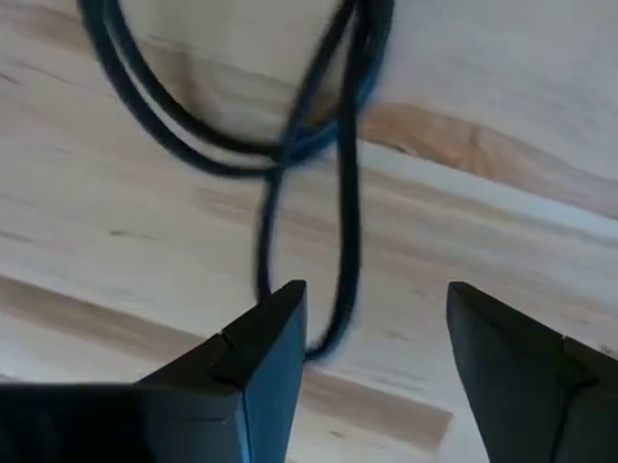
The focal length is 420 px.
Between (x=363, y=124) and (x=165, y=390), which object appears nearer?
(x=165, y=390)

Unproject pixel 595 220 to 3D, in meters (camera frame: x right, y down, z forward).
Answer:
(0.096, -0.004, 0.131)

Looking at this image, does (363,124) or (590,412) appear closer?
(590,412)

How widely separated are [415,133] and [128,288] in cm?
11.7

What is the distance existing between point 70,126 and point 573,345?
6.26 inches

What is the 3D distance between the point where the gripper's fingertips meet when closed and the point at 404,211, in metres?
0.04

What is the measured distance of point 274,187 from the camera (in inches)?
5.64

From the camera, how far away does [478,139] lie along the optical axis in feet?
0.43

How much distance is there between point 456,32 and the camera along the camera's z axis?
124 millimetres

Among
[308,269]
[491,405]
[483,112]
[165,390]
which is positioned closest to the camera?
[165,390]

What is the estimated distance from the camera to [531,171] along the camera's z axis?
0.13 metres

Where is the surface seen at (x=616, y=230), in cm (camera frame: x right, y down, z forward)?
(10.3, 0.0, 13.1)

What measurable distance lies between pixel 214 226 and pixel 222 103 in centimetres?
4.2

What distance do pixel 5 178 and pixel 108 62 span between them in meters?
0.06

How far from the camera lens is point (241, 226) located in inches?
5.83

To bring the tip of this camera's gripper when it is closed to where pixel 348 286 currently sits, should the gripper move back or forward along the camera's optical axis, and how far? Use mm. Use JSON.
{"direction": "forward", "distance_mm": 40}

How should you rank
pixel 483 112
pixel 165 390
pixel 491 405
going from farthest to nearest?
pixel 483 112
pixel 491 405
pixel 165 390

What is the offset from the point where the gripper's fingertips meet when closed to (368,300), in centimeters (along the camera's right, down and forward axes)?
(0.1, 0.5, 4.0)

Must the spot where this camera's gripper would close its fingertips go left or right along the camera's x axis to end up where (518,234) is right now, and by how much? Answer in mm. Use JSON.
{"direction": "right", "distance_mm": 51}

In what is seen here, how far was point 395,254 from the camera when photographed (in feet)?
0.47

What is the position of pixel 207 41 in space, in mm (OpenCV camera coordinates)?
(-32, -60, 135)

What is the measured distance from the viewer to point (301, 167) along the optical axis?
14.0 cm

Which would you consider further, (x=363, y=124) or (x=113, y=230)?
(x=113, y=230)

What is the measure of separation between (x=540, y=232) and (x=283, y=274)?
90 millimetres

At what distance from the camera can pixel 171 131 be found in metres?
0.14

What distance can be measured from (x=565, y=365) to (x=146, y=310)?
142 mm

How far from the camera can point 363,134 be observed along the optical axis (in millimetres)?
135
